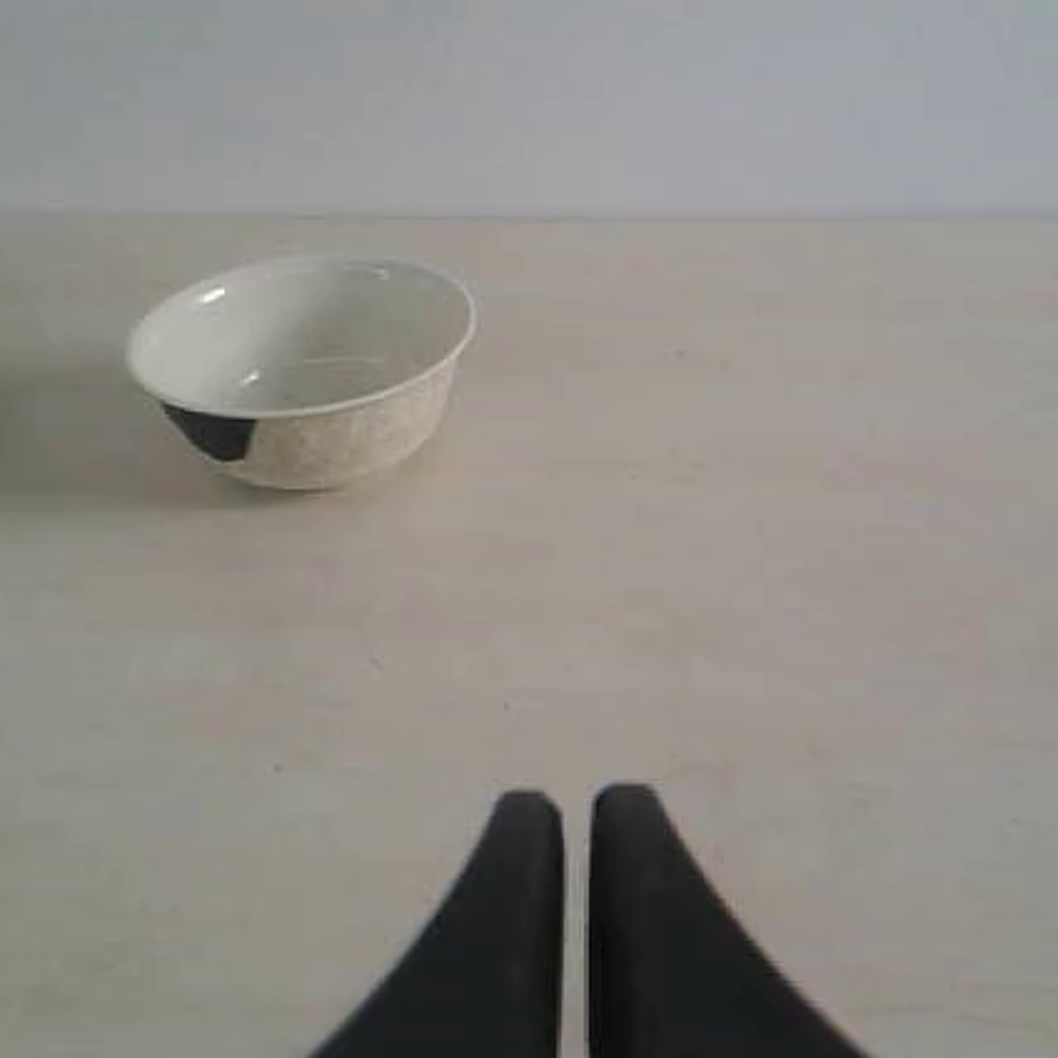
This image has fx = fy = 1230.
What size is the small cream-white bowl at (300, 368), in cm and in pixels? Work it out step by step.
Real size ~ 11.1 cm
Edge pixels: (133, 375), (452, 375)
Apparent size = 452 - 133 = 319 px
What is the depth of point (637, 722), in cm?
36.2
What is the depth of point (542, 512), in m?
0.449
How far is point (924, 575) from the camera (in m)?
0.411
